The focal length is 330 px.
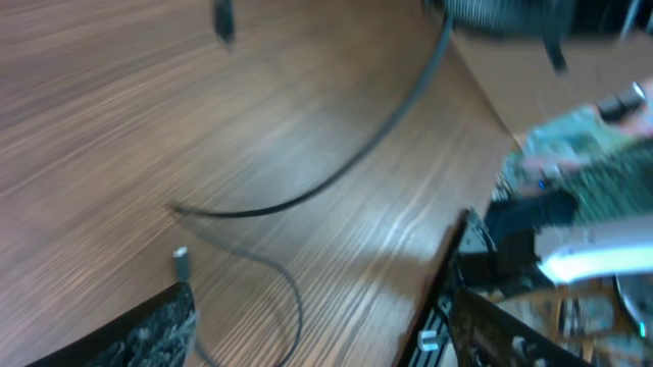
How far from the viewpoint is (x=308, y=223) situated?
0.442 metres

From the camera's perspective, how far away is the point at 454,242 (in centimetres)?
62.3

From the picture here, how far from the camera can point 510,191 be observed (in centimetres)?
239.3

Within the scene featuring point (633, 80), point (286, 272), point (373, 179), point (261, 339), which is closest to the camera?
point (261, 339)

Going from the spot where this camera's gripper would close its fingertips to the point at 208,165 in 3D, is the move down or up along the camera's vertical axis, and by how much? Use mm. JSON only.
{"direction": "up", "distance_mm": 55}

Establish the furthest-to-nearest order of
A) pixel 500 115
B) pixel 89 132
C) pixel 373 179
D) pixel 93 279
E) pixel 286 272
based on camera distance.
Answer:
pixel 500 115, pixel 373 179, pixel 286 272, pixel 89 132, pixel 93 279

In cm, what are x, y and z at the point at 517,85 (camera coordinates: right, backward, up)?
(48.9, -84.2, 25.5)

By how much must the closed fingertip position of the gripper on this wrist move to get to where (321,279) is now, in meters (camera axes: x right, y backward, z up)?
(-0.006, -0.337, -0.091)

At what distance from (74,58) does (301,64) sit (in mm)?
288

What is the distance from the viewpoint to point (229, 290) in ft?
1.176

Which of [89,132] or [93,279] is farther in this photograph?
[89,132]

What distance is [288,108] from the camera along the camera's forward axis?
0.473 meters

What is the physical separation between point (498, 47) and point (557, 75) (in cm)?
15.3

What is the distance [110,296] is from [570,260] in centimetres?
52.2

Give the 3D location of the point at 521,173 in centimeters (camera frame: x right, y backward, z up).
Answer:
(143.8, -243.0, 7.9)

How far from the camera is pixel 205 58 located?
16.39 inches

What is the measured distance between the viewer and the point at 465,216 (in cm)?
66.0

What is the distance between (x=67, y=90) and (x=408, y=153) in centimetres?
50.0

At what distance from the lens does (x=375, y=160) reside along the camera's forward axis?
1.823 feet

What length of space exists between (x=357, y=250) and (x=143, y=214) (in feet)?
0.922

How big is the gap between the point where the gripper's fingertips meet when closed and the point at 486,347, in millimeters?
43

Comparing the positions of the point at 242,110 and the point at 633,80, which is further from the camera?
the point at 633,80

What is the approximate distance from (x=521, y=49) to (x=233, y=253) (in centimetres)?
81.7

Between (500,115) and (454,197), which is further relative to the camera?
(500,115)

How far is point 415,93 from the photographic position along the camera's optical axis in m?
0.681

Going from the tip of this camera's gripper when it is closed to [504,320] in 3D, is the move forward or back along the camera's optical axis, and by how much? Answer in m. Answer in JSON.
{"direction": "back", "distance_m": 0.024}

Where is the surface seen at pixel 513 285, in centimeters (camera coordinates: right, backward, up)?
(27.3, -48.1, -14.9)
